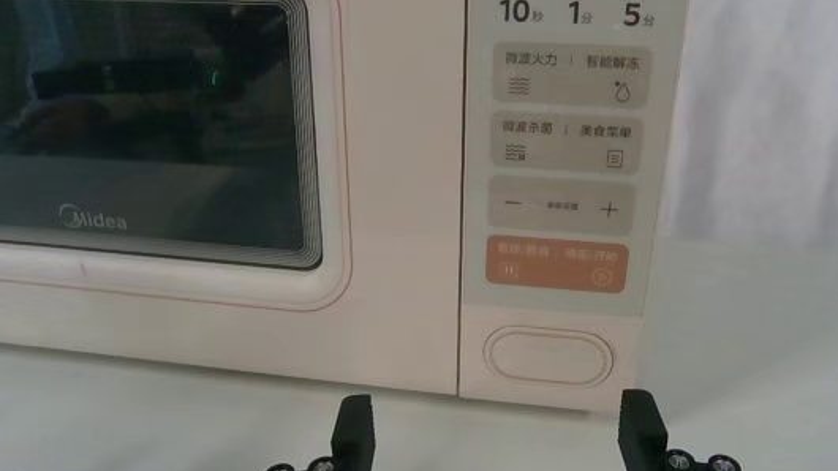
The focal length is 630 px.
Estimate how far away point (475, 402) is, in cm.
31.5
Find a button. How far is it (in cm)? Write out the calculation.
Pixel: (536, 354)
Endpoints: (484, 349), (610, 361)
Size in pixels = √((610 − 484)² + (361 − 349)²) = 127 px
Real size ≈ 5.7 cm
Depth = focal length × real size ÷ size in pixels = 630 × 5.7 ÷ 127 = 28.3 cm
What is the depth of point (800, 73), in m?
0.532
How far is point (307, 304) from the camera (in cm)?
29.1
